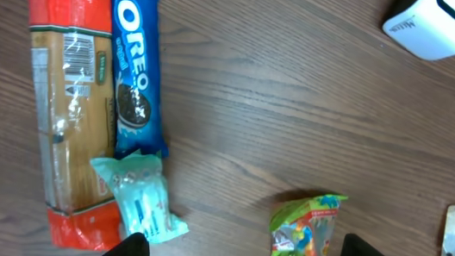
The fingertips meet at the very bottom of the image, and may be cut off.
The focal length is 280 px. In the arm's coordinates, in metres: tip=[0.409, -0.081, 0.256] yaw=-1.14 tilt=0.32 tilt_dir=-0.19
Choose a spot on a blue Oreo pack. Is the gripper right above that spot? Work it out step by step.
Blue Oreo pack: at (137, 74)
Where the gripper would land: (199, 136)
Error right in the image ≈ -0.065 m
Error up in the image ≈ 0.070 m
Image right, in the arm's axes = (cos(yaw), sin(yaw)) = (cos(-1.14), sin(-1.14)) = (0.418, -0.909)
Image up, in the arm's axes = (-sin(yaw), cos(yaw)) = (0.909, 0.418)
Move = error right · image right + error up · image up = -0.065 · (0.418, -0.909) + 0.070 · (0.909, 0.418) = (0.036, 0.088) m
New position = tip + move = (0.409, -0.081) + (0.036, 0.088) = (0.445, 0.007) m
Length of the move = √(0.036² + 0.088²) = 0.095 m
Lined up (within 0.02 m)? 0.095 ≥ 0.02, so no
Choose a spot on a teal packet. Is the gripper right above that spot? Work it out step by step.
Teal packet: at (131, 174)
Where the gripper would land: (199, 136)
Error right in the image ≈ -0.075 m
Error up in the image ≈ -0.034 m
Image right, in the arm's axes = (cos(yaw), sin(yaw)) = (cos(-1.14), sin(-1.14)) = (0.418, -0.909)
Image up, in the arm's axes = (-sin(yaw), cos(yaw)) = (0.909, 0.418)
Move = error right · image right + error up · image up = -0.075 · (0.418, -0.909) + (-0.034) · (0.909, 0.418) = (-0.062, 0.054) m
New position = tip + move = (0.409, -0.081) + (-0.062, 0.054) = (0.347, -0.027) m
Length of the move = √((-0.062)² + 0.054²) = 0.082 m
Lined up (within 0.02 m)? 0.082 ≥ 0.02, so no
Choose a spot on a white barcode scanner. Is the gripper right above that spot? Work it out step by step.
White barcode scanner: at (438, 23)
Where the gripper would land: (199, 136)
Error right in the image ≈ 0.259 m
Error up in the image ≈ 0.131 m
Image right, in the arm's axes = (cos(yaw), sin(yaw)) = (cos(-1.14), sin(-1.14)) = (0.418, -0.909)
Image up, in the arm's axes = (-sin(yaw), cos(yaw)) = (0.909, 0.418)
Move = error right · image right + error up · image up = 0.259 · (0.418, -0.909) + 0.131 · (0.909, 0.418) = (0.227, -0.181) m
New position = tip + move = (0.409, -0.081) + (0.227, -0.181) = (0.636, -0.262) m
Length of the move = √(0.227² + (-0.181)²) = 0.290 m
Lined up (within 0.02 m)? 0.290 ≥ 0.02, so no
